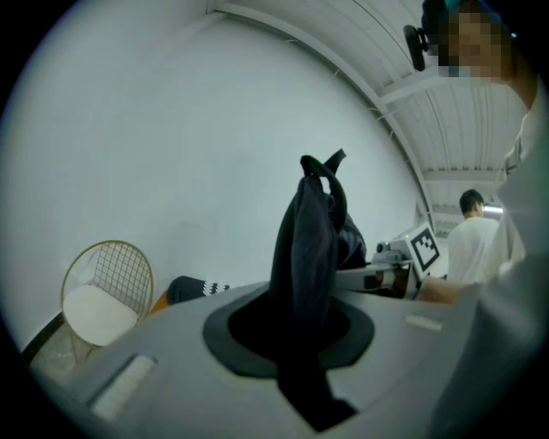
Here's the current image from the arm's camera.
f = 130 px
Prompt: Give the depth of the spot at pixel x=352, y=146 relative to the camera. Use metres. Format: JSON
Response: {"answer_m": 1.078}

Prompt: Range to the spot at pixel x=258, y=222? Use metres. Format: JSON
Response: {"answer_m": 0.794}

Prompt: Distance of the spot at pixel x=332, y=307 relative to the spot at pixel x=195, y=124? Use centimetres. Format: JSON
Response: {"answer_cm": 91.7}

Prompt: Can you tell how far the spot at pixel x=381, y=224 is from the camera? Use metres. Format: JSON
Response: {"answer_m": 1.404}

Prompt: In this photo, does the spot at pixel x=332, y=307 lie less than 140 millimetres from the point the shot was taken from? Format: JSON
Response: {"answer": true}

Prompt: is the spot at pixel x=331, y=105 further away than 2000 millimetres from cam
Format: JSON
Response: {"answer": false}

